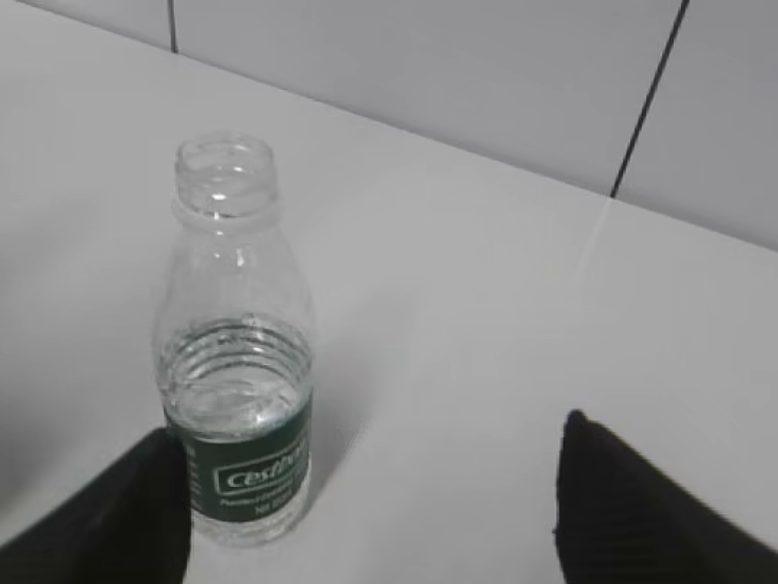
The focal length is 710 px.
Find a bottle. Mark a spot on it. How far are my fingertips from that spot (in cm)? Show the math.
Where the fingertips would meet: pixel (376, 470), depth ≈ 12.1 cm
Bottle: pixel (236, 318), depth ≈ 23.0 cm
Ahead = object depth − fingertip depth = 23.0 − 12.1 = 10.9 cm
Right of the fingertips ≈ -4.6 cm
Down from the fingertips ≈ -2.7 cm
Total distance = √(ahead² + right² + down²) = √(10.9² + (-4.6)² + (-2.7)²) = 12.1 cm
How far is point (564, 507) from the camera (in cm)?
11.6
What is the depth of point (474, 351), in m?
0.402
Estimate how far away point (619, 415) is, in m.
0.377
